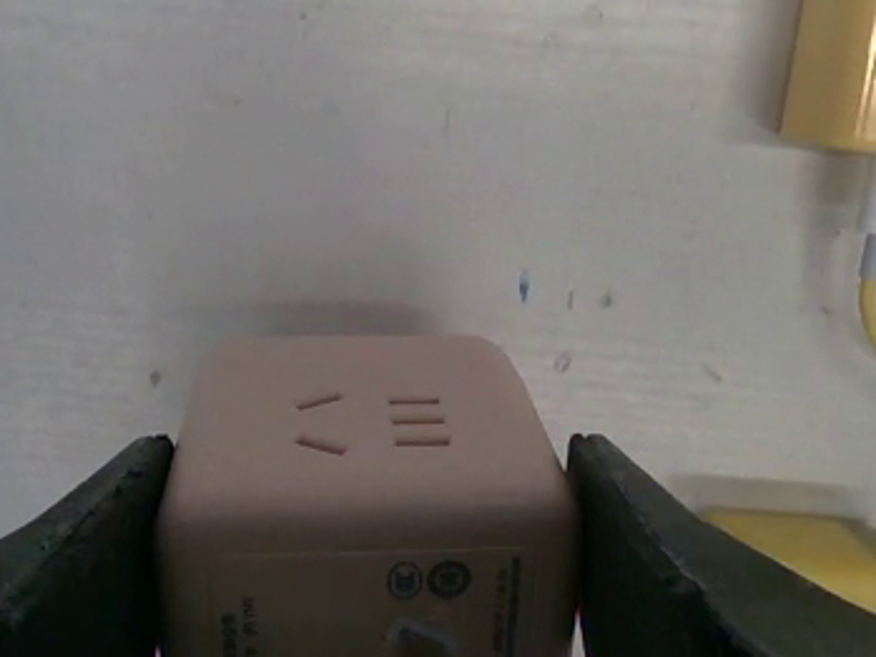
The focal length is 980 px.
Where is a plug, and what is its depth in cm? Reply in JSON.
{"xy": [365, 525], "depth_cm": 12.2}
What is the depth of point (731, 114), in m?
0.202
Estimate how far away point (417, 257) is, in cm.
20.1
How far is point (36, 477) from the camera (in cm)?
20.1
